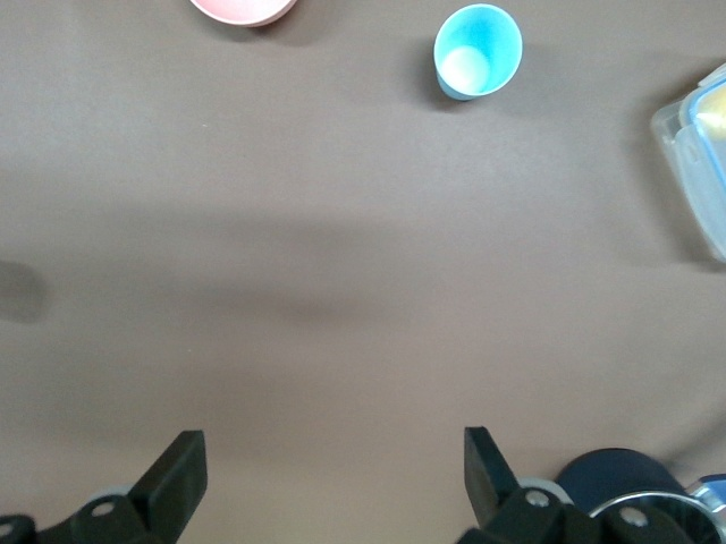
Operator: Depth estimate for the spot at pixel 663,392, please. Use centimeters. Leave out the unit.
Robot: 52.0
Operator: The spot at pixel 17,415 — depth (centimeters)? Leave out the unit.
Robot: 59.1
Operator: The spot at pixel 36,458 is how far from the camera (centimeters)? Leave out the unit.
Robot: 60.3
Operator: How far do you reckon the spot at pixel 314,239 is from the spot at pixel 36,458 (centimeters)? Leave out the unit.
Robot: 50.3
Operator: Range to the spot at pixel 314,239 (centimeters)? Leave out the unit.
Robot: 51.4
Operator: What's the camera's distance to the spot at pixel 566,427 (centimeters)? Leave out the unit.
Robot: 53.8
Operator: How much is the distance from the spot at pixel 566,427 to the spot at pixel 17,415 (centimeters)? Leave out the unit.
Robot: 72.3
